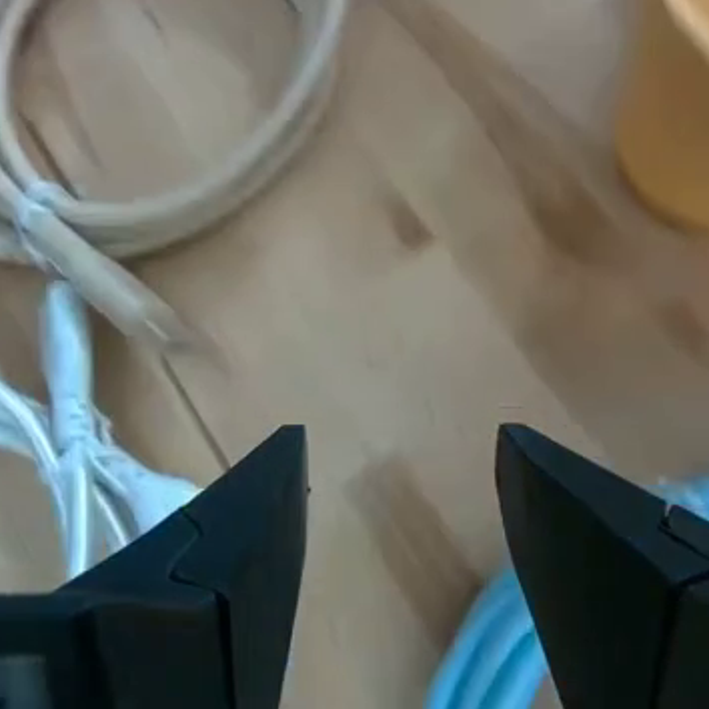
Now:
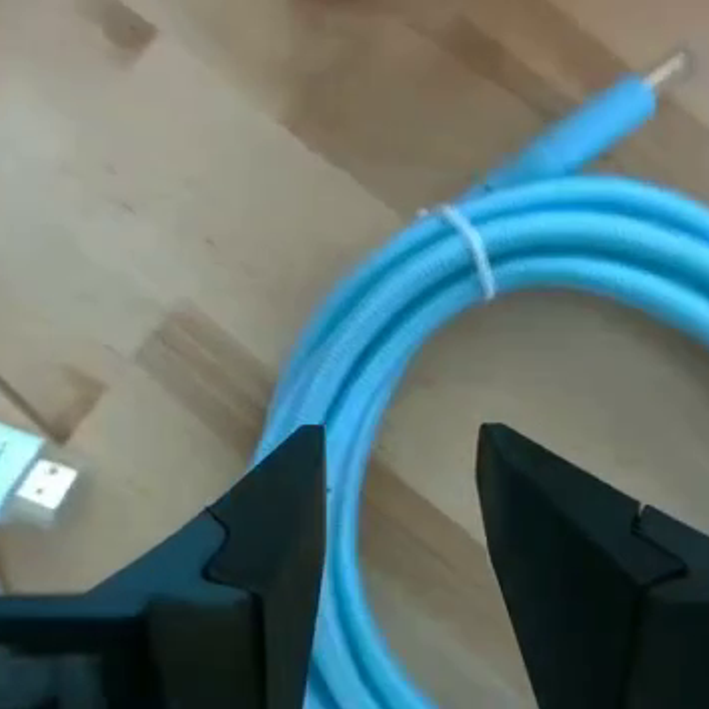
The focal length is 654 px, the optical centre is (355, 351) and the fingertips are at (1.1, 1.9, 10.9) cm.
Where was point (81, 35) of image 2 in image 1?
[373, 224]
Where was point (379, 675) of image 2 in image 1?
out of view
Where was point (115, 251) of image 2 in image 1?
[353, 397]
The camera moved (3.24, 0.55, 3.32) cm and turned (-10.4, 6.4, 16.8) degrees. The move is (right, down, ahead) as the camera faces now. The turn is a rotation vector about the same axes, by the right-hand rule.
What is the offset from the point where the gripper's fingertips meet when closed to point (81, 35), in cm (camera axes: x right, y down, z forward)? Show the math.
Match in image 1: (373, 224)
Lens distortion: small
Corrected for the turn = (373, 224) rotated by (10.4, -6.4, -16.8) degrees = (242, 106)
Disparity in x = 242 − 81 = 161 px
Pixels from centre = 242 − 355 = -113 px
Depth = (focal length × move right − pixels from centre × move ahead) / disparity = (654 × 3.24 − (-113) × 3.32) / 161 = (2118.96 − (-375.16)) / 161 = 2494.12 / 161 = 15.5 cm
Right of the camera ≈ -6.6 cm
Down from the camera ≈ -7.6 cm
From the fingertips = (right, down, depth) − fingertips = (-6.6, -7.6, 15.5) − (1.1, 1.9, 10.9) = (-7.7, -9.5, 4.6) cm
Between the fingers? no
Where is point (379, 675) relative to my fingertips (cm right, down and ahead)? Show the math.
Match in image 1: out of view, so can't triangulate
Depth by eye ≈ 12.5 cm
Right of the camera = (x − centre x) × depth / focal length = (379 − 355) × 12.5 / 654 = 0.5 cm
Down from the camera = (y − centre y) × depth / focal length = (675 − 351) × 12.5 / 654 = 6.2 cm
From the fingertips = (right, down, depth) − fingertips = (0.5, 6.2, 12.5) − (1.1, 1.9, 10.9) = (-0.6, 4.3, 1.6) cm
Between the fingers? no
